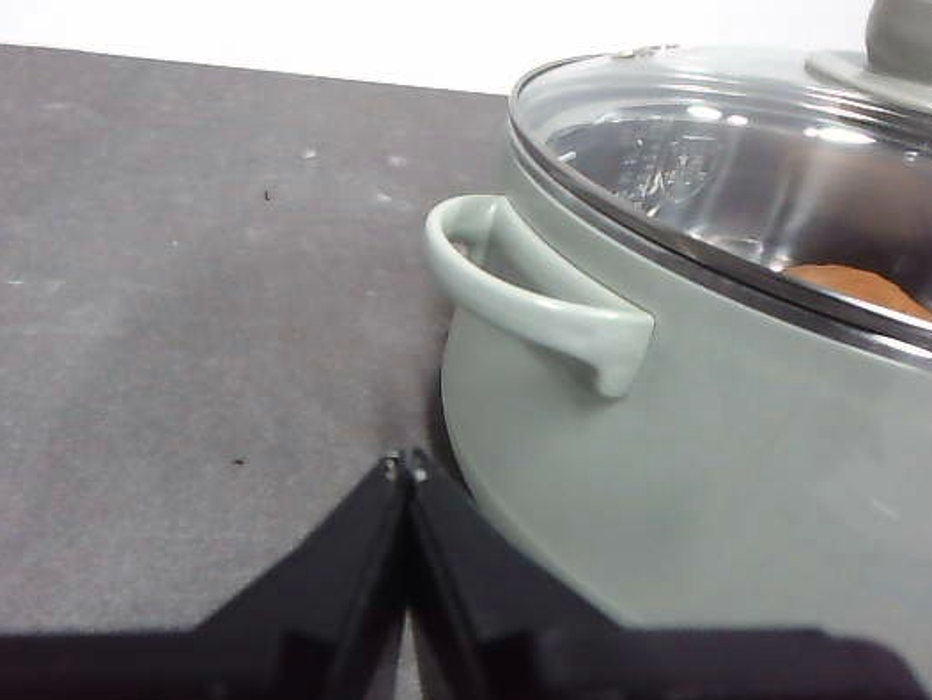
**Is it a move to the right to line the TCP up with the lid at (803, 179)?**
yes

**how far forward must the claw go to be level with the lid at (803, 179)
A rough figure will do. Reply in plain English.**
Projected onto the approach axis, the distance from the fingertips to the lid at (803, 179) comes to 219 millimetres.

